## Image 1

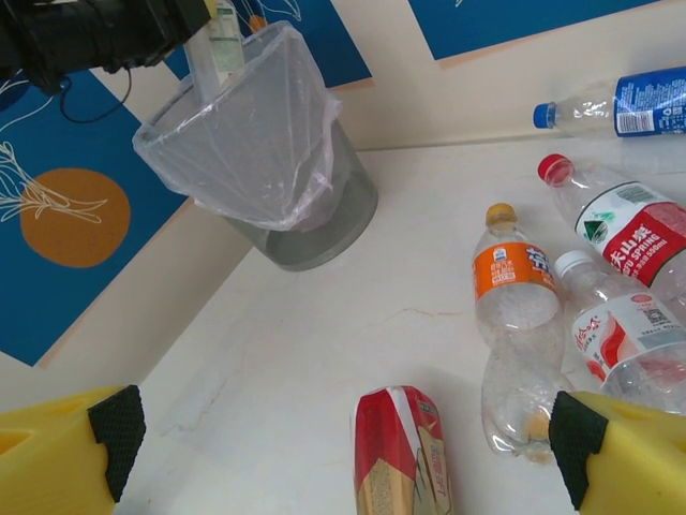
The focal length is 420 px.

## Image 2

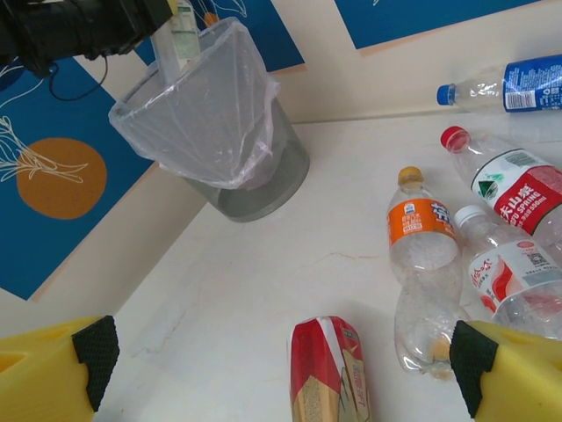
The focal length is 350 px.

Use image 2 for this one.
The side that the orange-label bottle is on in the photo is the right.
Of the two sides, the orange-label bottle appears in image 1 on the right.
